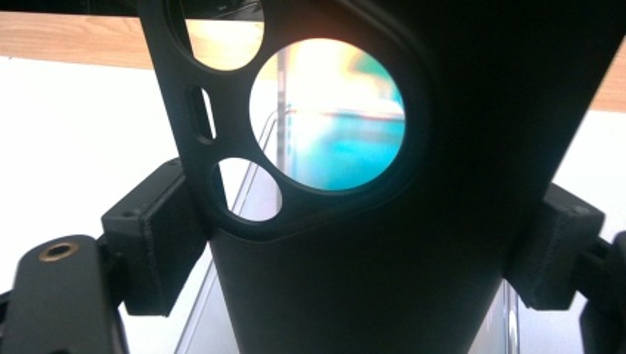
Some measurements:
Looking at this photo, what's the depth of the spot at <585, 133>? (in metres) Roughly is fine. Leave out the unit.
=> 0.20
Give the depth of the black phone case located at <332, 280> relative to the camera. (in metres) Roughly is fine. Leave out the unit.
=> 0.08
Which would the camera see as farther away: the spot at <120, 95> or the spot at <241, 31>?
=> spot at <241, 31>
